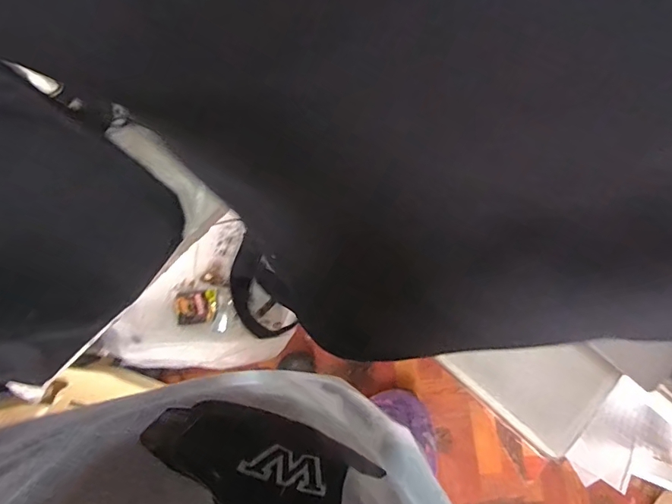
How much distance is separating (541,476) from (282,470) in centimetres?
141.7

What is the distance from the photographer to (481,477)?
4.578ft

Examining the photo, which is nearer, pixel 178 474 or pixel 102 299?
pixel 178 474

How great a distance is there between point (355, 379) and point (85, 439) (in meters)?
1.206

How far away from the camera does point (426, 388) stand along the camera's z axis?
1.442m

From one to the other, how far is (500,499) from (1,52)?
157.7cm

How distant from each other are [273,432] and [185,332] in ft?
2.705

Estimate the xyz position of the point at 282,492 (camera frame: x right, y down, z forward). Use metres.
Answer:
(-0.032, 0.141, 0.260)

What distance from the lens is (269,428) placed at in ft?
1.127

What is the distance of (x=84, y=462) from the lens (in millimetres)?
238

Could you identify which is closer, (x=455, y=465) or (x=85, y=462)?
(x=85, y=462)

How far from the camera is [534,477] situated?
1.409 m

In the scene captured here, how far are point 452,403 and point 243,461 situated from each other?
4.158 ft

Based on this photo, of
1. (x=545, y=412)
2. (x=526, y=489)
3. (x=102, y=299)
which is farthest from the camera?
(x=526, y=489)

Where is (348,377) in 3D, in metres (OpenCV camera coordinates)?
(0.038, 0.403, 1.432)

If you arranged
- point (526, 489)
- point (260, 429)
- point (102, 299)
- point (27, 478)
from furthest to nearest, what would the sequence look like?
point (526, 489)
point (102, 299)
point (260, 429)
point (27, 478)

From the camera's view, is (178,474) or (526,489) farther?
(526,489)

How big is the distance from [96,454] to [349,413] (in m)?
0.253

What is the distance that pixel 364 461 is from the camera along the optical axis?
1.084ft

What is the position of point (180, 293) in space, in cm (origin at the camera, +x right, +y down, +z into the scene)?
(-38.8, 10.3, 110.5)

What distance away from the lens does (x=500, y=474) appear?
1375 millimetres

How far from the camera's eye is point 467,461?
4.633 ft

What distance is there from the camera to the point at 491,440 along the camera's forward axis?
140.1cm
